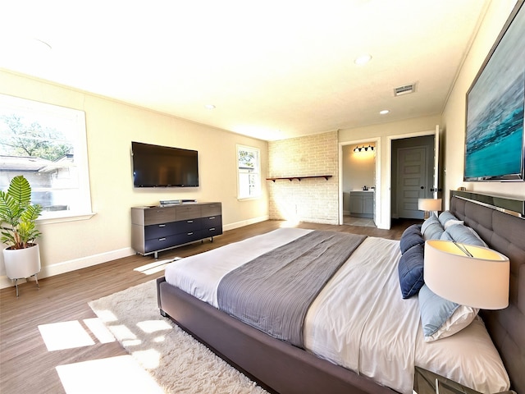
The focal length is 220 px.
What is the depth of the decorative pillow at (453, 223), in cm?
174.6
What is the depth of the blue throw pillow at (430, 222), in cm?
215.7
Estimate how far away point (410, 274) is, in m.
1.277
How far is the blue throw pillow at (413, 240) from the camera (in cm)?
190.3
